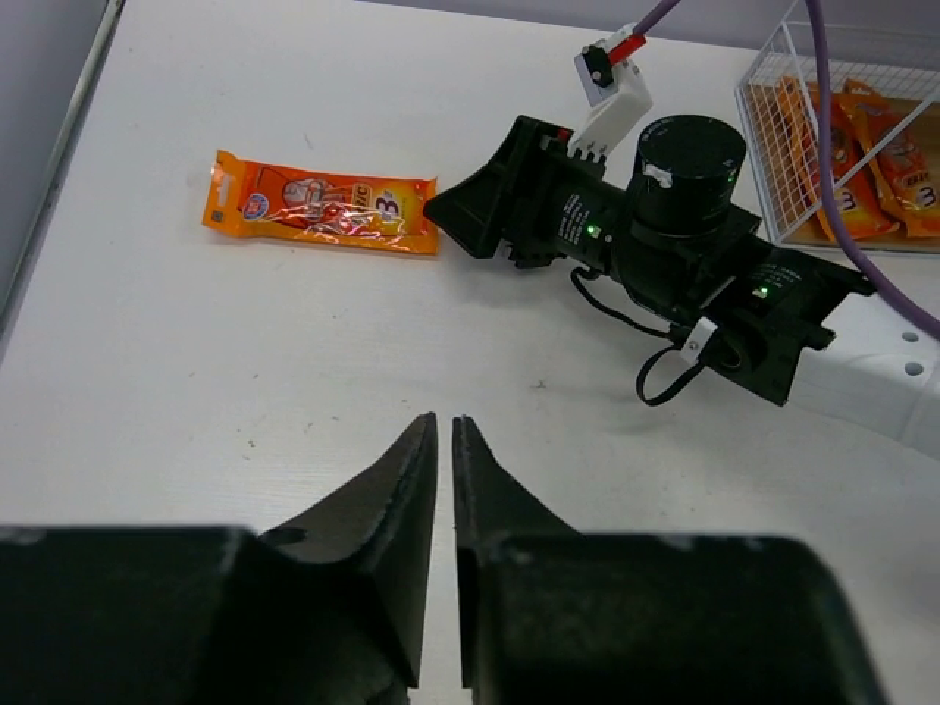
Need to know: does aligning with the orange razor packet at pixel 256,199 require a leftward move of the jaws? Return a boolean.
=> true
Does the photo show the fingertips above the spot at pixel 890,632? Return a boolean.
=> True.
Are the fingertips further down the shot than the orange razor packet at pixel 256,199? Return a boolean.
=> True.
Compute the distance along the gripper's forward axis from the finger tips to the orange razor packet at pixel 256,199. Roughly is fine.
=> Close to 31 centimeters.
